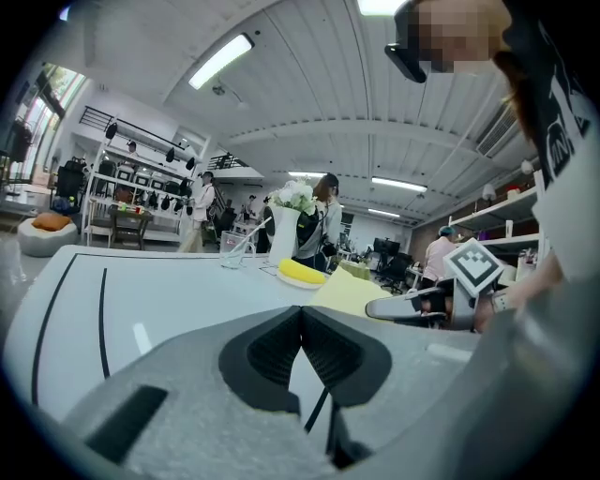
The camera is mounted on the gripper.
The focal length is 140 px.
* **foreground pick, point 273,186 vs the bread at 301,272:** bread at 301,272
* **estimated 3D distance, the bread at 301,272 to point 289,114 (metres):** 2.85
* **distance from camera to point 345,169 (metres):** 3.49
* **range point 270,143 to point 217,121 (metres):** 1.41
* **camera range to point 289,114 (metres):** 2.08
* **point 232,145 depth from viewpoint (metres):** 3.29
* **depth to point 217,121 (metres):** 2.45
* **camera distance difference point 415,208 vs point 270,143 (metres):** 0.97
